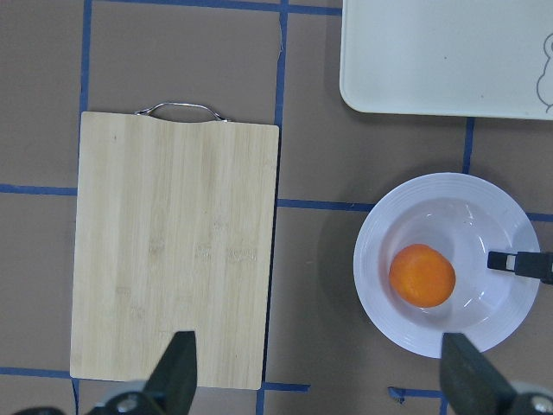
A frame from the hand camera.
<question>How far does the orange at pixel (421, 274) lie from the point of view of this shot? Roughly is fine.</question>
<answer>47 cm.</answer>
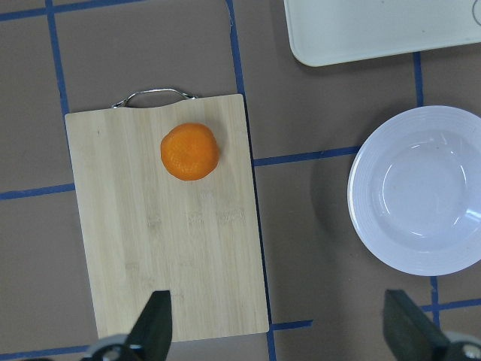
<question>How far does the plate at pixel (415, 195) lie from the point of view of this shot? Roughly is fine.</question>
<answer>48 cm.</answer>
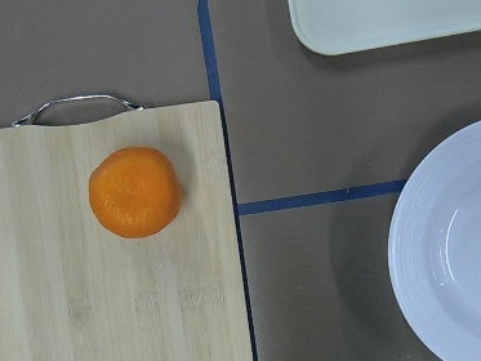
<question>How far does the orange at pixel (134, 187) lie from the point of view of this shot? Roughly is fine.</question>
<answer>45 cm.</answer>
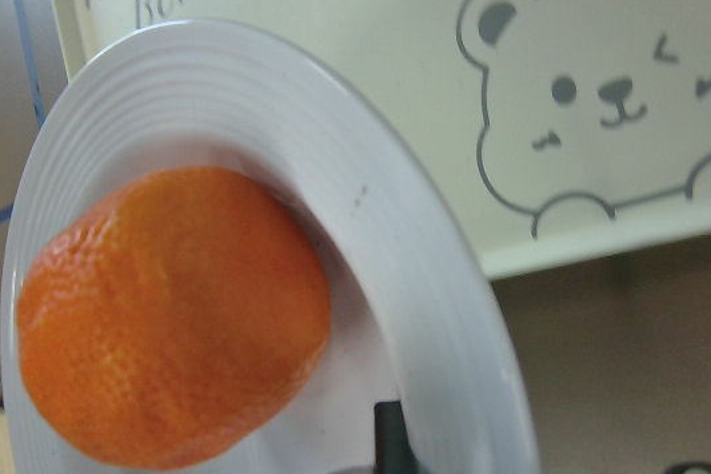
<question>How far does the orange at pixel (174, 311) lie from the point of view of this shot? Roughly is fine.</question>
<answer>14 cm.</answer>
